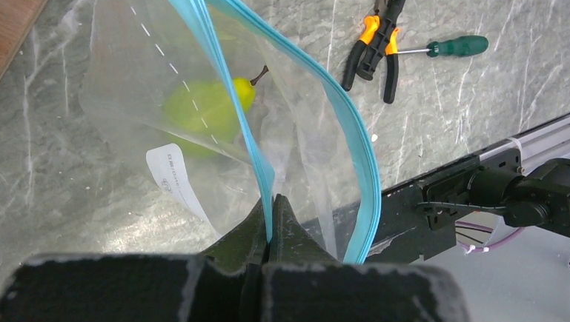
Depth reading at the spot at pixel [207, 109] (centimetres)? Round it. 30 cm or so.
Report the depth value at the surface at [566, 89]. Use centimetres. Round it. That's 54 cm.
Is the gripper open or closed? The gripper looks closed, with its fingers together at the edge of the bag.
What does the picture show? A black gripper is at the blue-edged opening of a clear plastic bag with a yellow-green pear in it, on a gray marbled surface with pliers and a green-handled screwdriver nearby.
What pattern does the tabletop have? It has a gray marbled pattern with lighter veins.
